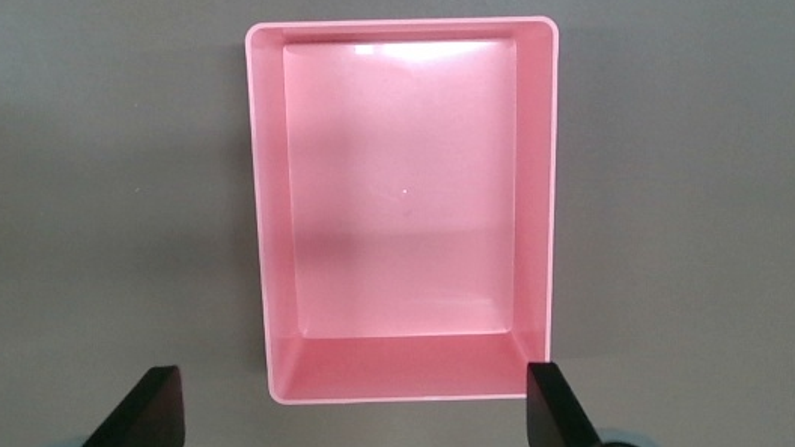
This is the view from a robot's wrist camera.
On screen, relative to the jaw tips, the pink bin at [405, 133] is higher.
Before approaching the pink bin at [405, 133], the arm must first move 2.6 cm to the right and 4.1 cm up.
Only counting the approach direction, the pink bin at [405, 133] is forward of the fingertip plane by 40.1 cm.
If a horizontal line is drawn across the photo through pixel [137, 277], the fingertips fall below it.
